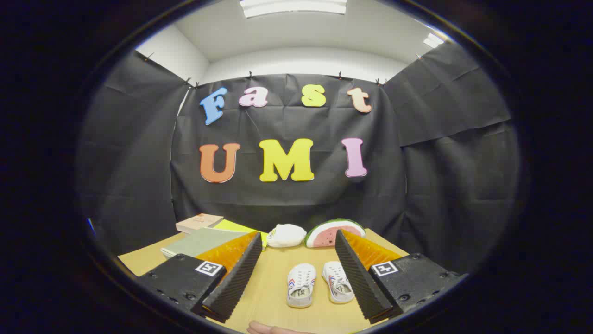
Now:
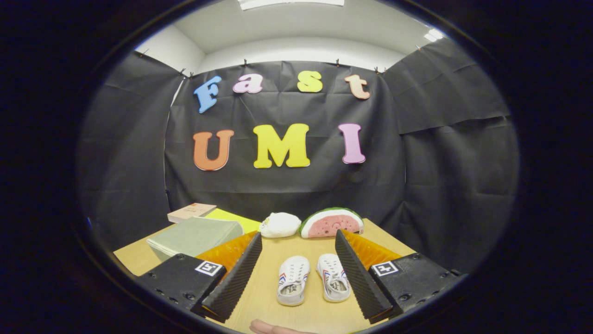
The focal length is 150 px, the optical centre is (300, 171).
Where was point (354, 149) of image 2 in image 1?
[356, 163]
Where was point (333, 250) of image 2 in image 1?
[336, 256]
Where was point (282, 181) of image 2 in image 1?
[287, 194]
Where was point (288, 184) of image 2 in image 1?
[293, 197]
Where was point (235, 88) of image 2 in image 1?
[241, 101]
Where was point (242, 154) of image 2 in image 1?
[248, 167]
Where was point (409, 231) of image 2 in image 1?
[410, 239]
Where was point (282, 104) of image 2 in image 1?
[287, 119]
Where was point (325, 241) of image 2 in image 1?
[330, 250]
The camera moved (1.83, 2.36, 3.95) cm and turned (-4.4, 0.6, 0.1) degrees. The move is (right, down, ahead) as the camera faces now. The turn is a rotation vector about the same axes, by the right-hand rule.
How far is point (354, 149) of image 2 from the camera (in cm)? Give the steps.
Match in image 1: (356, 163)
Lens distortion: small
Without the rotation = (356, 163) rotated by (4.4, -0.6, -0.1) degrees = (355, 151)
Parallax in y = 151 - 149 = 2 px, too small to triangulate
Depth ~ 89.1 cm
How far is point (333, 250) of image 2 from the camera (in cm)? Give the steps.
Match in image 1: (336, 256)
Lens distortion: too large to triangulate
Depth ~ 45.0 cm
